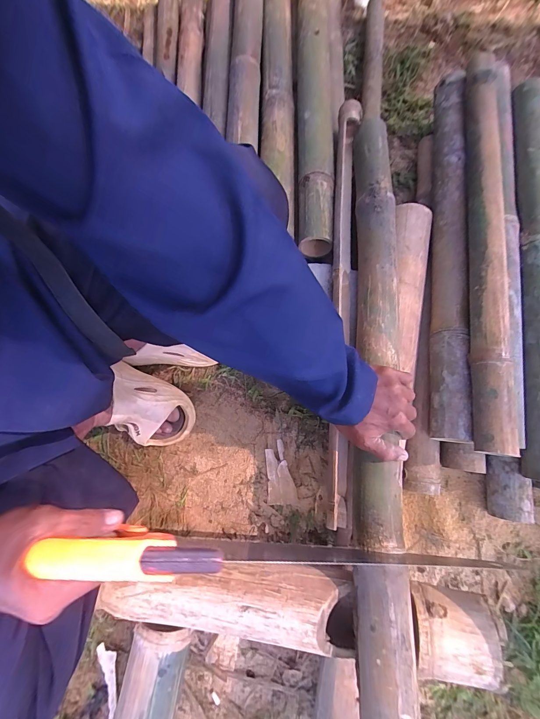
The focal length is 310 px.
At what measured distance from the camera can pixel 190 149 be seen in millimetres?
178

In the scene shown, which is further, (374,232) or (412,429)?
(374,232)

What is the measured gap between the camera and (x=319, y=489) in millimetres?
530

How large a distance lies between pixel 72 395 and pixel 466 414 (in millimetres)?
492

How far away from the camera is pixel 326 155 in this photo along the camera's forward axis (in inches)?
22.16

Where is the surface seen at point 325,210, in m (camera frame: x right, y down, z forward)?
(0.095, -0.254, 0.534)

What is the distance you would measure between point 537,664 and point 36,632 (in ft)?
2.146

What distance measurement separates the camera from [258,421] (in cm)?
57.6

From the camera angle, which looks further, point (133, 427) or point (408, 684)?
point (133, 427)

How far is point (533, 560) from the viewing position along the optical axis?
0.483 m

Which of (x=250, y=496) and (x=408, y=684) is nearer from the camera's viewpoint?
(x=408, y=684)

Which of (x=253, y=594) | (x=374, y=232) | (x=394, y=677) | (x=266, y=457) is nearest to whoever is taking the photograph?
(x=394, y=677)

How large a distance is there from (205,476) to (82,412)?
0.290 m

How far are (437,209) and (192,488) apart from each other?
25.54 inches

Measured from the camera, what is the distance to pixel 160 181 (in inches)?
6.86

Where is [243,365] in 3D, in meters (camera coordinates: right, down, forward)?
(-0.028, 0.006, 0.341)

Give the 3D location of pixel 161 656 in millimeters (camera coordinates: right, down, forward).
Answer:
(-145, 397, 418)

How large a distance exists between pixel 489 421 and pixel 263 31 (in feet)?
3.062

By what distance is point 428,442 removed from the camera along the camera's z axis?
1.627 feet

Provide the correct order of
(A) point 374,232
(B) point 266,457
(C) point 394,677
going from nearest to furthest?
(C) point 394,677, (A) point 374,232, (B) point 266,457

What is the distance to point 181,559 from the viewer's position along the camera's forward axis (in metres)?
0.263

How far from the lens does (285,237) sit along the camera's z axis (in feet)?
0.804

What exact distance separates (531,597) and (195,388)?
0.630 m
